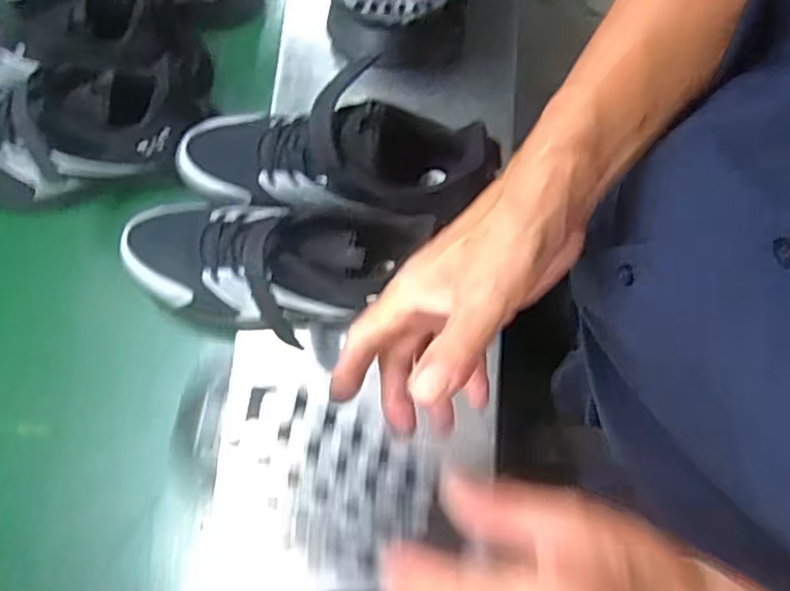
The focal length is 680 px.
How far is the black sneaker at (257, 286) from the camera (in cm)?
57.2
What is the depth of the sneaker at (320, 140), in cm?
58.2
